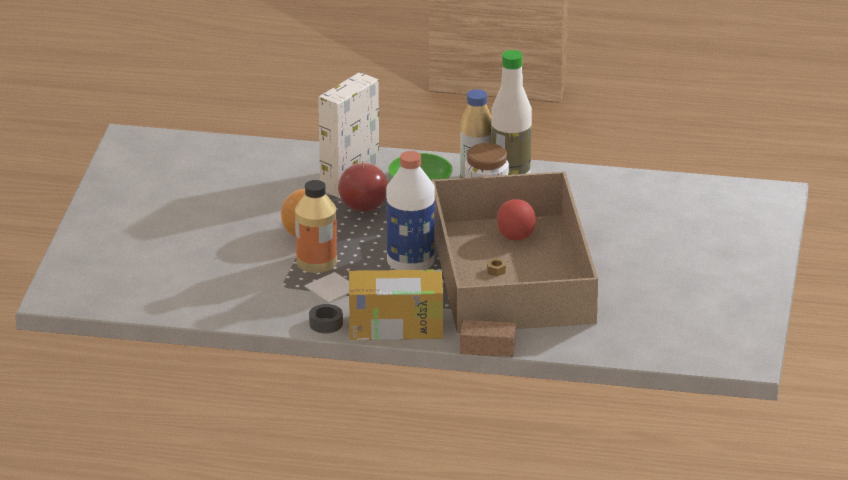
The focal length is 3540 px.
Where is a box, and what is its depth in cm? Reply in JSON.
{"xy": [348, 128], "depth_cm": 527.1}
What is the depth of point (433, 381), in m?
6.53
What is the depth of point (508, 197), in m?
5.24
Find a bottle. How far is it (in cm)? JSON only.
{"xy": [513, 115], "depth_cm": 523.7}
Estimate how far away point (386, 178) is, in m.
5.27
